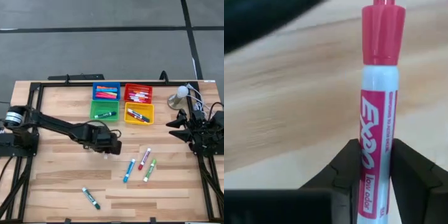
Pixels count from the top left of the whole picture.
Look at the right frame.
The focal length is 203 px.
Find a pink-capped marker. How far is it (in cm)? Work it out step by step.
Location: (378, 93)
Edges: (360, 111), (395, 112)
Apparent size = √((395 − 360)² + (112 − 111)²) = 35 px
Physical size ≈ 1.5 cm
Distance = focal length × physical size ÷ apparent size = 203 × 1.5 ÷ 35 = 8.7 cm
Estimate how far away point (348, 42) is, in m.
0.14
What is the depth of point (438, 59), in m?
0.17
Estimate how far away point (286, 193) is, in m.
0.04
